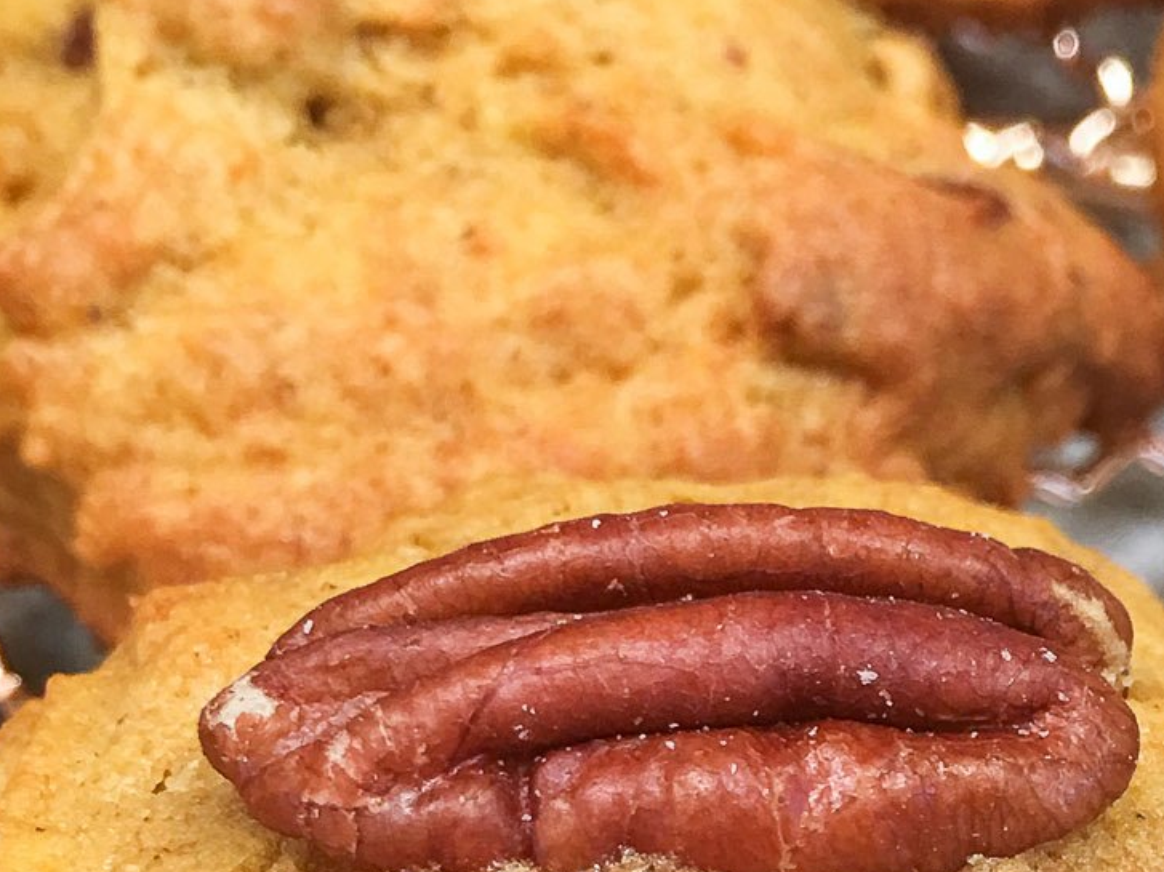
> Estimate the pecan half @ column 692, row 700's real width, not how big it looks in the image. I need it in cm. Just the number.
1.5
> The pecan half @ column 692, row 700 length in cm? Just the number.
3.7
> What's the camera depth reading for the pecan half @ column 692, row 700 in cm? Just the number.
15.7
